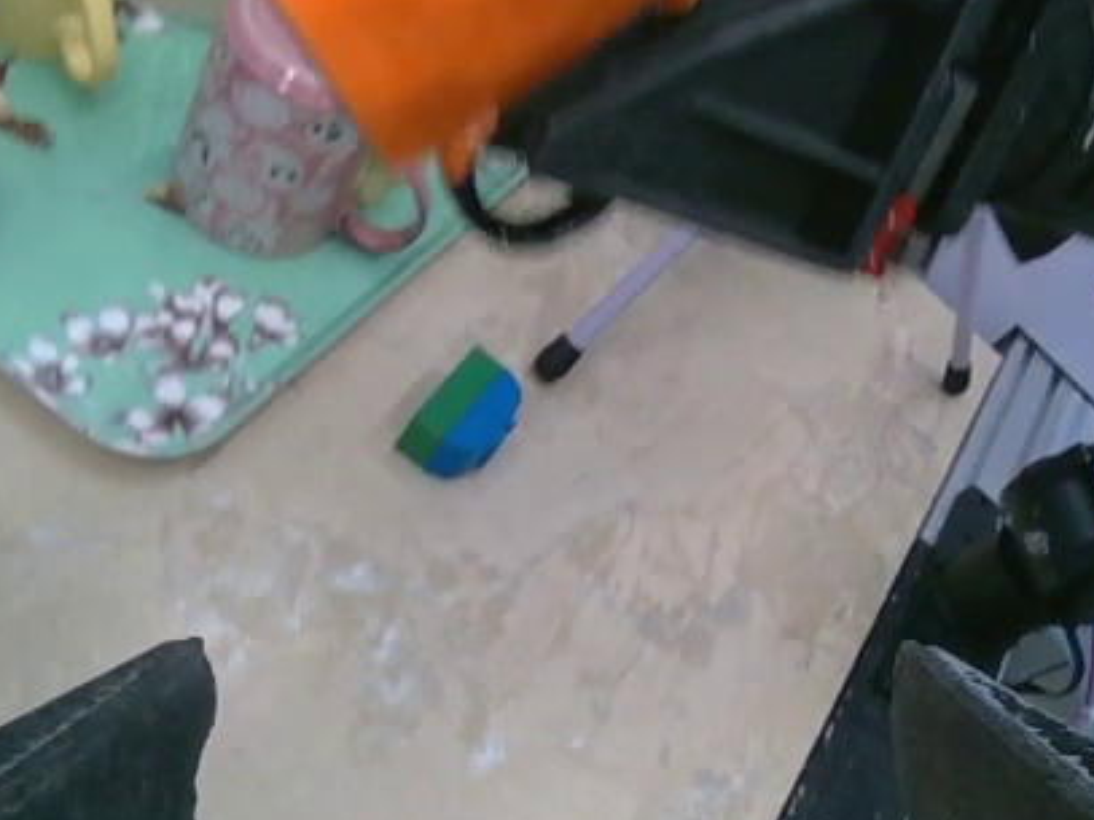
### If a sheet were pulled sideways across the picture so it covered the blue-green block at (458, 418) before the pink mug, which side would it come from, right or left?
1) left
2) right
2

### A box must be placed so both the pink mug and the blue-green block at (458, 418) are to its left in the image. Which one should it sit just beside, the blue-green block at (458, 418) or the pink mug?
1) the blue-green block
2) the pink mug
1

